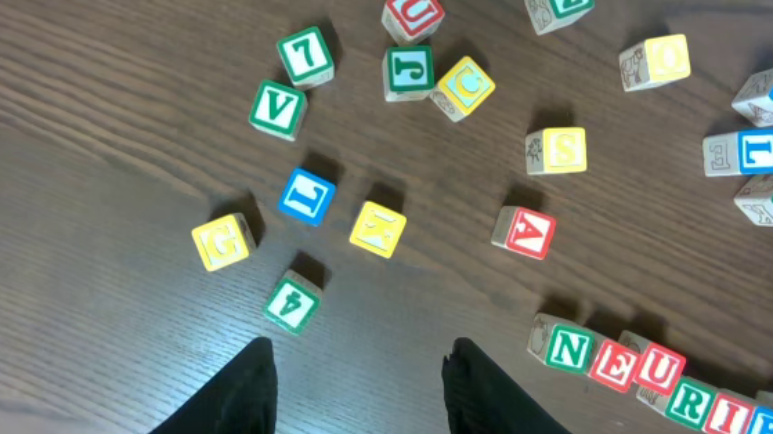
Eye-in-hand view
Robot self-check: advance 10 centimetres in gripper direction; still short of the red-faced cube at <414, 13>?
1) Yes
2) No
1

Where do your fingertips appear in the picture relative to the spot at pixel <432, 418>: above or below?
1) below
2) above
2

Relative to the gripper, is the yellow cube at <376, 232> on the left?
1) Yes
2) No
2

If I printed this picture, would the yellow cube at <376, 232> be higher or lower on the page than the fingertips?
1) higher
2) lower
1

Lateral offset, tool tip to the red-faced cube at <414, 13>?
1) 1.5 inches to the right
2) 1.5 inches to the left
1

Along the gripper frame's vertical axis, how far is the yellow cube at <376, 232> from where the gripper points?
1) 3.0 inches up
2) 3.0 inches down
2

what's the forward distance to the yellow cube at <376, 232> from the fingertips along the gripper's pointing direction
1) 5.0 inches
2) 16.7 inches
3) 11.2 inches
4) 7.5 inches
4

